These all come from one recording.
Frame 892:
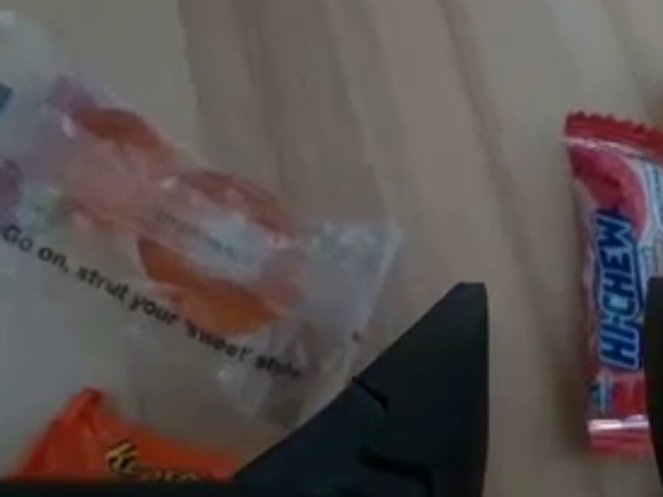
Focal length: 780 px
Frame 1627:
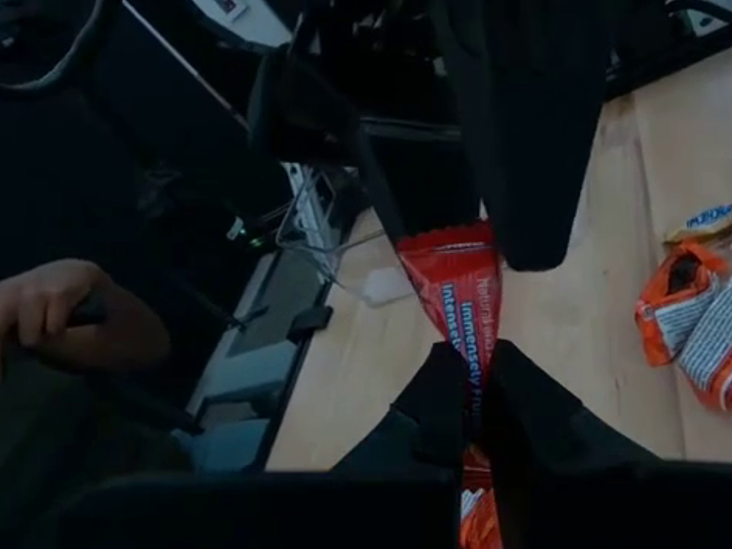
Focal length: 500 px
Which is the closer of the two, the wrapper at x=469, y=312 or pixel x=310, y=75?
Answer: The wrapper at x=469, y=312
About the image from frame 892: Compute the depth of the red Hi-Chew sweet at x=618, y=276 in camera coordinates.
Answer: Around 0.13 m
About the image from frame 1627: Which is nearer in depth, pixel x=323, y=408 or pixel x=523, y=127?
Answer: Pixel x=523, y=127
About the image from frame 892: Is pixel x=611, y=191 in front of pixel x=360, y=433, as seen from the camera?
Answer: No
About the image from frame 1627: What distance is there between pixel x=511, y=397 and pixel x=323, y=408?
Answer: Around 0.38 m
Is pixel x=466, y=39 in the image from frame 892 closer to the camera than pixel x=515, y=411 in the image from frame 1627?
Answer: No
